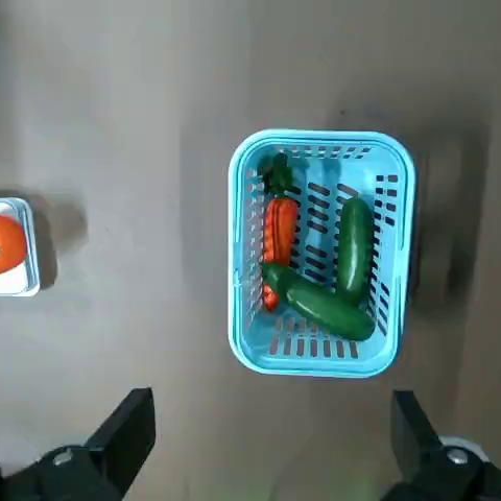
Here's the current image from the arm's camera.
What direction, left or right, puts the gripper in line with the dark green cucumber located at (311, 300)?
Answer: right
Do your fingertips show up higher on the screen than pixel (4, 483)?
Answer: yes
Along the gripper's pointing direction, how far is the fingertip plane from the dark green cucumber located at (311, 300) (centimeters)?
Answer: 36.7 cm
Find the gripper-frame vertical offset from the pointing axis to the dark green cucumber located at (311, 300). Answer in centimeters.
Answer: 5.0 cm down
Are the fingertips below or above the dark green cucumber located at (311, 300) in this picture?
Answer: below
